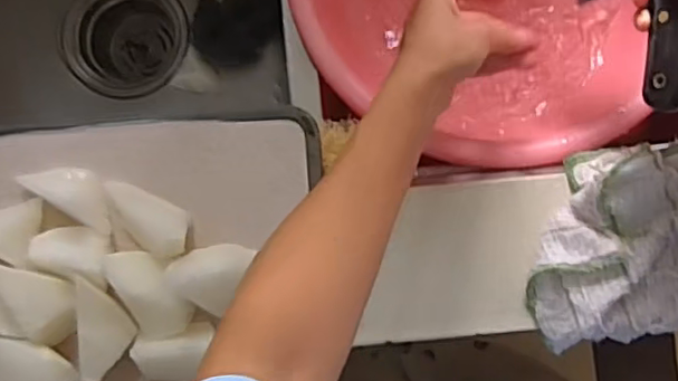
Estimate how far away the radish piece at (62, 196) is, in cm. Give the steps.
Endpoints: (19, 176), (110, 234)
Real span ≈ 8.0 cm
Span in pixels = √((110 − 19)² + (234 − 176)²) = 108 px
Focal length ≈ 680 px
Depth = focal length × real span ÷ span in pixels = 680 × 8.0 ÷ 108 = 50.4 cm
